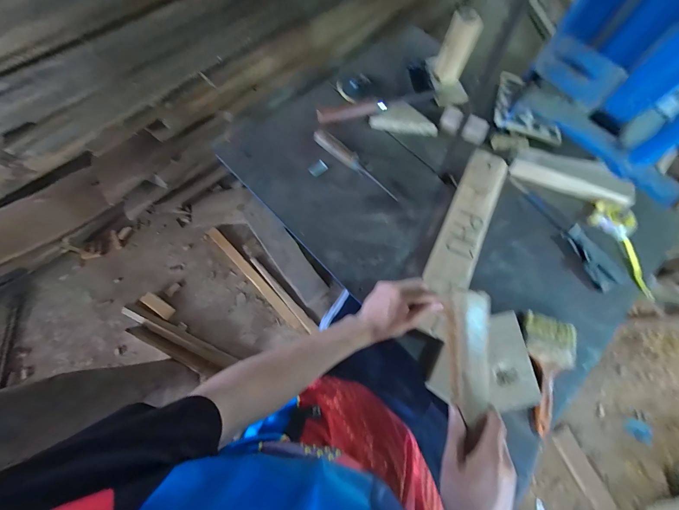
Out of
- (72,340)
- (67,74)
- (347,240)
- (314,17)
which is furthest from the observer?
(314,17)

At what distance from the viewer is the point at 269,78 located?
1.29m

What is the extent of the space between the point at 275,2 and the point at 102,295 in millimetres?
1417

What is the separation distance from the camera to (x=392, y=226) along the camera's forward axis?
57.5cm

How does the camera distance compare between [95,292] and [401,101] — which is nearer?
[401,101]

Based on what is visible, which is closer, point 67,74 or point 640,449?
point 67,74

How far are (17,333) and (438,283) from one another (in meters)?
1.54

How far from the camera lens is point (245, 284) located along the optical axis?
1252 millimetres

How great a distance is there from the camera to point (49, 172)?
122.6 cm

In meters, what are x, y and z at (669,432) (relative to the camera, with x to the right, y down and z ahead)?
(1.354, 0.726, 1.196)

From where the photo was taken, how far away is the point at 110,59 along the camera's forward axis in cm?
106.0

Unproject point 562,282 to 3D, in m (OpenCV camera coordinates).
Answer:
(0.423, 0.051, 0.554)

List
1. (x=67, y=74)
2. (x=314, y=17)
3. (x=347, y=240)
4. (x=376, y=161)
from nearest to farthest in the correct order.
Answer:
(x=347, y=240), (x=376, y=161), (x=67, y=74), (x=314, y=17)

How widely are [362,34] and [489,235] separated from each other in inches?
51.36

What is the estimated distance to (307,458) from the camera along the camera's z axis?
36.6cm

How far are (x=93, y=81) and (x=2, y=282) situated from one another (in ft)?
2.75

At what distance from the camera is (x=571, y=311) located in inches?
21.07

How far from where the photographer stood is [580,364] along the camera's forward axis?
50.4 cm

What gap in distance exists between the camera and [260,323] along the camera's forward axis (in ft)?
4.00

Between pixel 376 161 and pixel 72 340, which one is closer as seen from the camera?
pixel 376 161

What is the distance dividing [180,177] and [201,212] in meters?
0.17

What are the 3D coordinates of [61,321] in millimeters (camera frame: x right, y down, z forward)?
(-1081, 258, 1133)

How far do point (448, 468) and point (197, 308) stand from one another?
109.7 centimetres
